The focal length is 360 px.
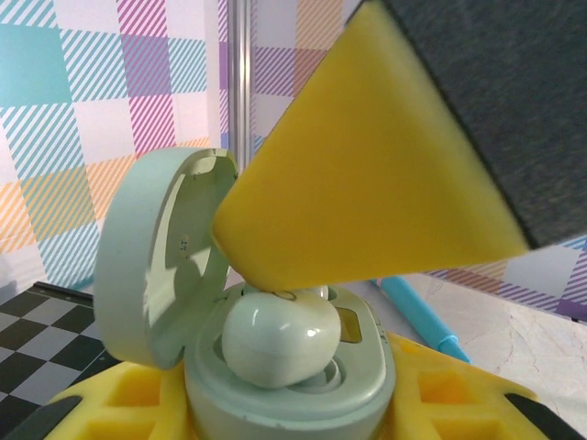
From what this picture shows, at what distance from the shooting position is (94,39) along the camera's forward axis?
48.8cm

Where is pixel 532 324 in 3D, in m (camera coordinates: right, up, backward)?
(0.343, -0.144, -0.500)

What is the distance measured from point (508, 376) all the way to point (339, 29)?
1.907ft

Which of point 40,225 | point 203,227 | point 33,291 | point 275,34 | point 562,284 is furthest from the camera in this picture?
point 275,34

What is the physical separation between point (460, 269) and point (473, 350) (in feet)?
0.764

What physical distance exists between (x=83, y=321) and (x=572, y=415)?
0.534 m

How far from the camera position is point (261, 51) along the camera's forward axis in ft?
2.343

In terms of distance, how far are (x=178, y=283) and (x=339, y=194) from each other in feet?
0.135

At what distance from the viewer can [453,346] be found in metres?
0.418

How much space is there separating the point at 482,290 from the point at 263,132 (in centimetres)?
52.9

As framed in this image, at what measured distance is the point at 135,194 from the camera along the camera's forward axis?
50 mm

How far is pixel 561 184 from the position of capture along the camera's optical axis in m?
0.038

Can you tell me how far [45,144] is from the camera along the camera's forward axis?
1.531 feet

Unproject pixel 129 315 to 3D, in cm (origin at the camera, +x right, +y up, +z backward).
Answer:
(-2.2, -1.3, -4.9)

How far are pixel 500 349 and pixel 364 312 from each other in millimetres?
473

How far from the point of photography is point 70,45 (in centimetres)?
46.4

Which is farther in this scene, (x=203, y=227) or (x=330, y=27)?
(x=330, y=27)

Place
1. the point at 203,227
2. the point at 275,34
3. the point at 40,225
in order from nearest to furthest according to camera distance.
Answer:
the point at 203,227 < the point at 40,225 < the point at 275,34

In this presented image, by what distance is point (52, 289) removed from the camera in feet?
1.479

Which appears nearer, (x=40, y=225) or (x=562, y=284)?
(x=40, y=225)

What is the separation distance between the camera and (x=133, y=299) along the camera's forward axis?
4.8 cm

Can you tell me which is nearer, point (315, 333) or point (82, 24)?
point (315, 333)

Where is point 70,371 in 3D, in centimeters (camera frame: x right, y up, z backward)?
(-20.7, -14.3, -33.9)
